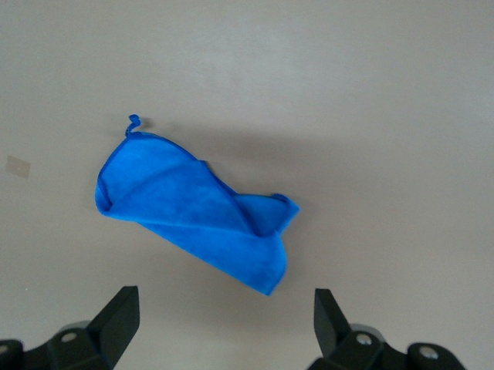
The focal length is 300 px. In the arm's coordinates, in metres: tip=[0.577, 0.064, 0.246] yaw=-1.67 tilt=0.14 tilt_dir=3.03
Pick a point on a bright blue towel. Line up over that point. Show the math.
Bright blue towel: pixel (153, 185)
Spot straight below the gripper: (239, 182)
Offset right in the image ≈ -0.115 m
Offset up in the image ≈ 0.001 m
Image right, in the arm's axes = (cos(yaw), sin(yaw)) = (cos(-1.67), sin(-1.67)) = (-0.099, -0.995)
Image up, in the arm's axes = (-sin(yaw), cos(yaw)) = (0.995, -0.099)
Move = offset right * image right + offset up * image up = -0.115 * (-0.099, -0.995) + 0.001 * (0.995, -0.099) = (0.012, 0.114) m
Goal = tip + move = (0.577, 0.064) + (0.012, 0.114) = (0.589, 0.178) m
Distance to move = sqrt(0.012^2 + 0.114^2) = 0.115 m
Lined up to begin with (within 0.02 m)? 0.115 >= 0.02, so no
